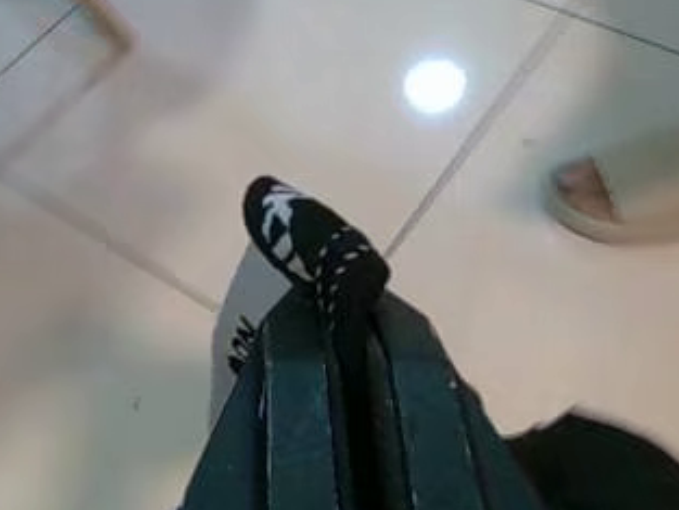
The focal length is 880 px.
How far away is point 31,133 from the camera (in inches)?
38.80

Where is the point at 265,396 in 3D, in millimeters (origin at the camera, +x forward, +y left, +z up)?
(80, 7, -13)

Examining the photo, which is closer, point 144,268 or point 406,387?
point 406,387

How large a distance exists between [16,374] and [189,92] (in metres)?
0.377

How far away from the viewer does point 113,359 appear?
0.835 meters

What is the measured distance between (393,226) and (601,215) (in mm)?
198

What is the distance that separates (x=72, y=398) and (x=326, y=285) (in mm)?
783

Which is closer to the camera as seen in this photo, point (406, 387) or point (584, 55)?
point (406, 387)

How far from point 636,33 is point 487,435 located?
3.355ft

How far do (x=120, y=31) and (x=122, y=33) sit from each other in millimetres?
15

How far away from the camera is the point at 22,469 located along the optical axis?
794 millimetres

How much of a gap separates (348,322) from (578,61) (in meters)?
0.974

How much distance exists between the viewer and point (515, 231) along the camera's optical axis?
2.933 feet

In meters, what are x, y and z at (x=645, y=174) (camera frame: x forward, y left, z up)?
(0.861, -0.286, 0.077)

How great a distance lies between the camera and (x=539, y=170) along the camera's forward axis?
92.9 centimetres

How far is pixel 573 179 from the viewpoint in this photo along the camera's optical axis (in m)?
0.892

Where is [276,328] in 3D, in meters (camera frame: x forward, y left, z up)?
(0.088, 0.006, -0.007)

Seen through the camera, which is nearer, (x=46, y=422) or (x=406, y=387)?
(x=406, y=387)

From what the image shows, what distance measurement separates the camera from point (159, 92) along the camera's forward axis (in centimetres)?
100.8

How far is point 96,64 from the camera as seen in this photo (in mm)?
1041

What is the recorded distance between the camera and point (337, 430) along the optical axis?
3.09 inches
